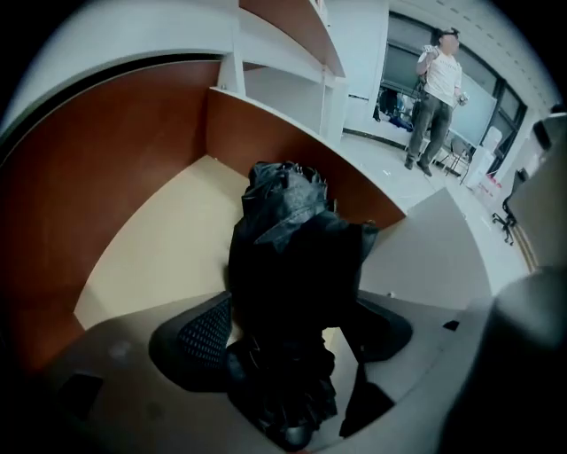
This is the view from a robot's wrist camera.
Find the distance between the spot at pixel (249, 230) and the camera.
[1] 0.101m
[2] 0.066m
[1] 0.101m
Is the distance from the camera to the spot at pixel (209, 256) greater than the distance to the spot at pixel (282, 242)?
[1] Yes
[2] No
[1] Yes
Under 0.2m from the camera, the spot at pixel (192, 292)?
[1] Yes
[2] No
[1] Yes
Would the spot at pixel (198, 242) be more than 0.2m from the camera in this shot?
[1] Yes
[2] No
[2] No
Could you estimate how far the spot at pixel (186, 230) is from the camera?
[1] 0.120m
[2] 0.055m
[3] 0.012m
[4] 0.025m
[1] 0.120m
How far is the spot at pixel (395, 265) from me, looking through this camera?
[1] 0.069m
[2] 0.110m
[3] 0.044m
[2] 0.110m
